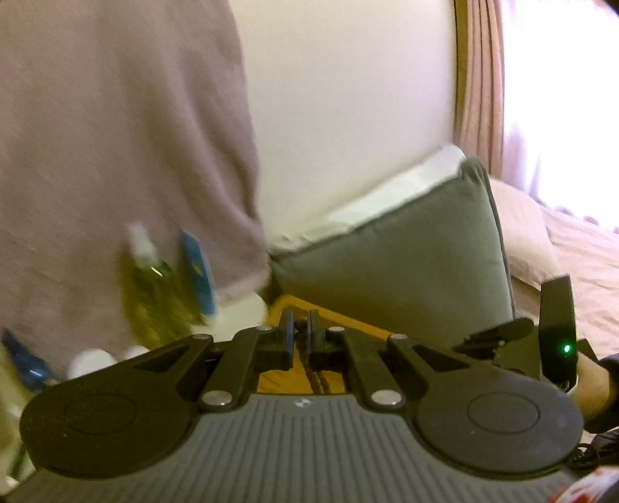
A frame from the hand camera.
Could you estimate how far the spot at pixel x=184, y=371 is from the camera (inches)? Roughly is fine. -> 3 inches.
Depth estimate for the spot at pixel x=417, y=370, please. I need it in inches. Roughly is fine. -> 3 inches.
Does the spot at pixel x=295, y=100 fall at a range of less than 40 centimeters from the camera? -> No.
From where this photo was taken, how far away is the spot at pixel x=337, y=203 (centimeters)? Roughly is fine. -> 69 centimeters.
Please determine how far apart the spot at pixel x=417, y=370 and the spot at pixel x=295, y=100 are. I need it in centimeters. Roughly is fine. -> 51 centimeters.
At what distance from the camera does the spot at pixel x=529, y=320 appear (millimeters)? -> 228 millimeters.
